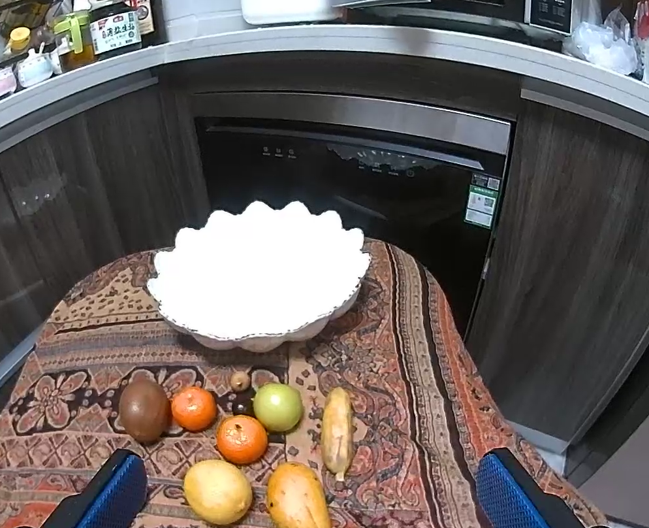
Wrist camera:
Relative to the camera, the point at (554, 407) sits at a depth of 28.1 in.
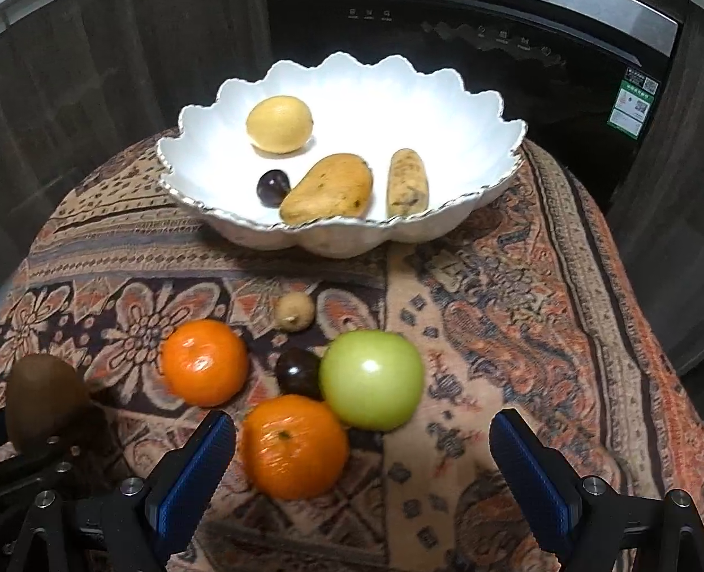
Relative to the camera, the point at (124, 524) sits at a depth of 2.0 in.
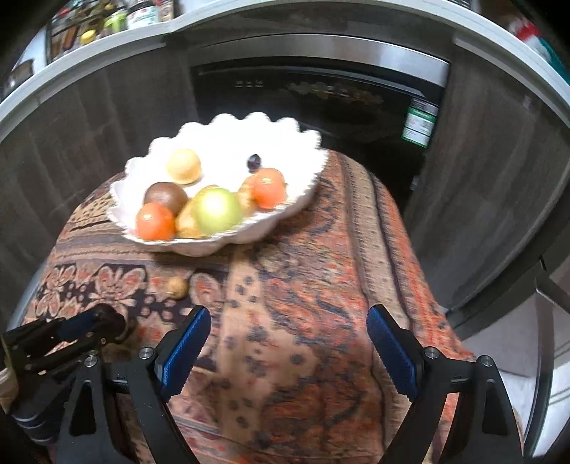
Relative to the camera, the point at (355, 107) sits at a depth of 13.2 in.
